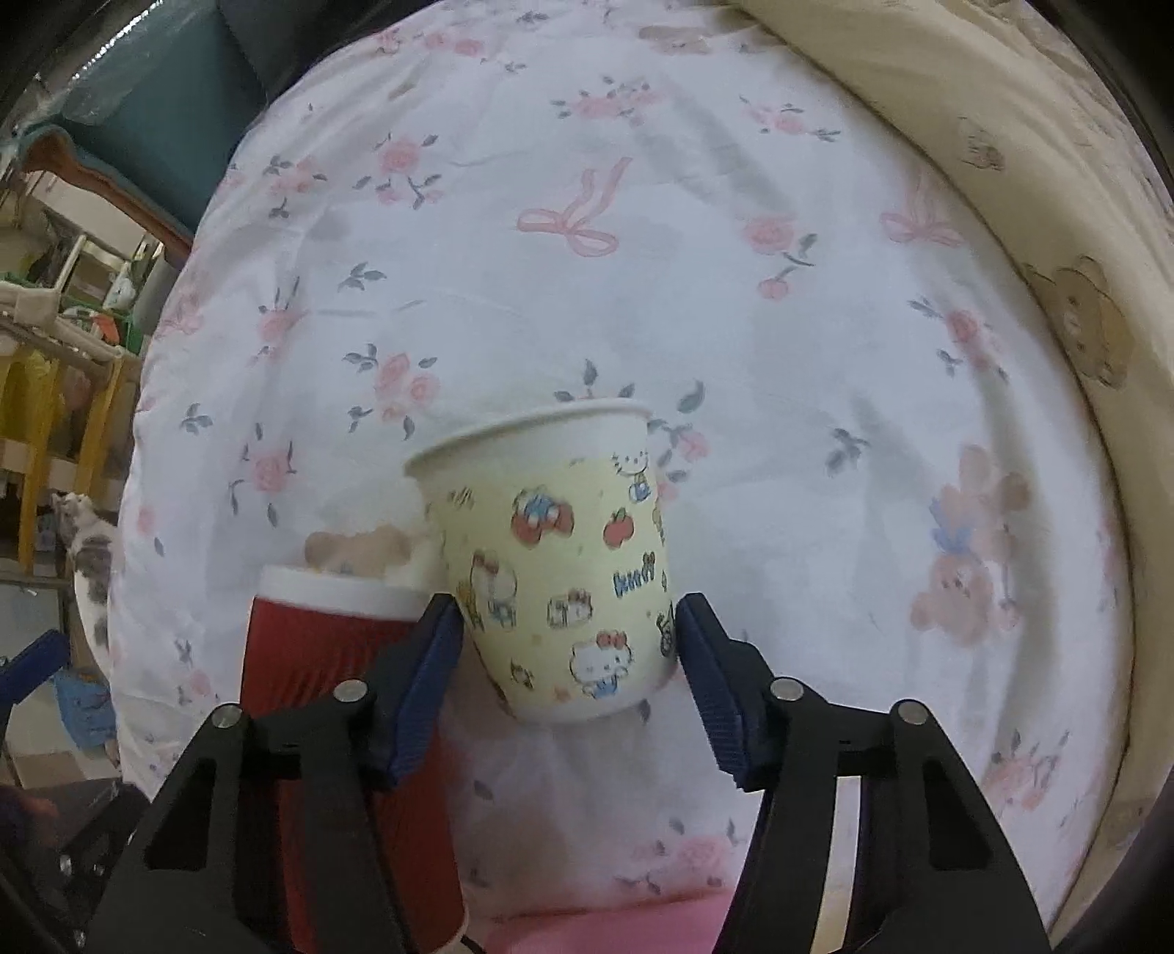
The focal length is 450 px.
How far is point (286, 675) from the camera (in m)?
0.096
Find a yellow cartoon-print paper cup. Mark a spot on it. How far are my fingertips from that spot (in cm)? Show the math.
Where the fingertips would meet: at (572, 612), depth ≈ 12.9 cm
Yellow cartoon-print paper cup: at (566, 574), depth ≈ 9.6 cm
Ahead = object depth − fingertip depth = 9.6 − 12.9 = -3.3 cm
Right of the fingertips ≈ -0.2 cm
Down from the fingertips ≈ -1.8 cm
Total distance = √(ahead² + right² + down²) = √((-3.3)² + (-0.2)² + (-1.8)²) = 3.8 cm
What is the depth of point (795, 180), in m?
0.152
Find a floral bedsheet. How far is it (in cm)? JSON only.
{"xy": [661, 257], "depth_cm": 15.8}
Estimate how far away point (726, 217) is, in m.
0.156
